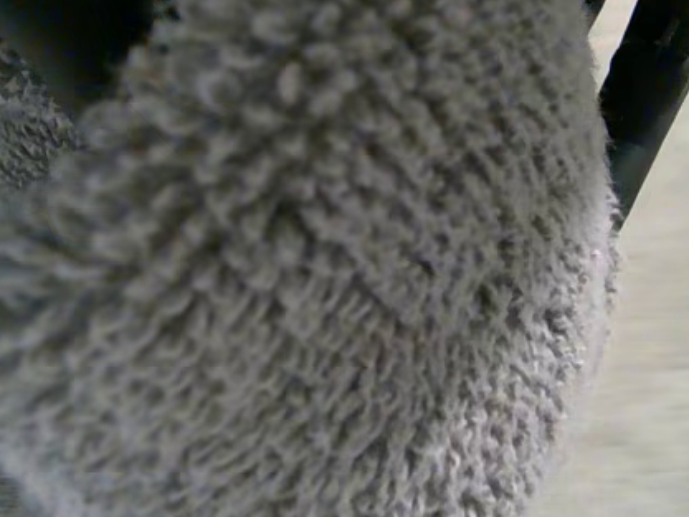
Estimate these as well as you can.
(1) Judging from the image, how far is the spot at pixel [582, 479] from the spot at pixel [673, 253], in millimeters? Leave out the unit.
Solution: 195
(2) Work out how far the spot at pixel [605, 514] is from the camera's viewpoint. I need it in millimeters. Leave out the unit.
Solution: 487
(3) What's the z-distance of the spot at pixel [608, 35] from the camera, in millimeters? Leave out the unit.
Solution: 562
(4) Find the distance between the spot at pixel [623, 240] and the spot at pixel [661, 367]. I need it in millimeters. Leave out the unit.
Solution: 105
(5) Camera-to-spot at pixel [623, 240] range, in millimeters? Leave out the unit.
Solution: 524
